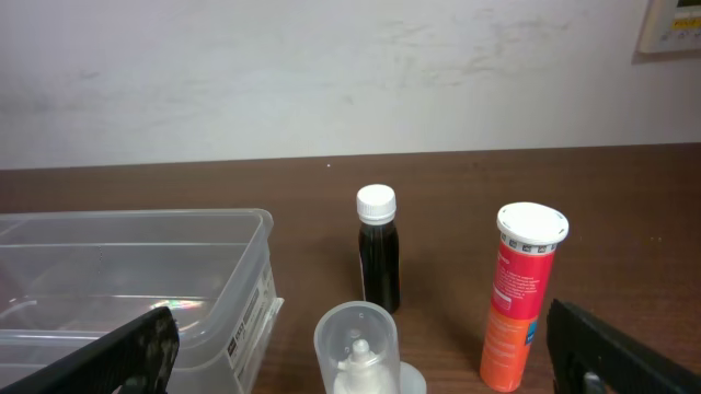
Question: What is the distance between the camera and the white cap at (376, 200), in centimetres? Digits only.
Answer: 26.7

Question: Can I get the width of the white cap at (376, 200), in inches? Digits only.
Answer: 1.1

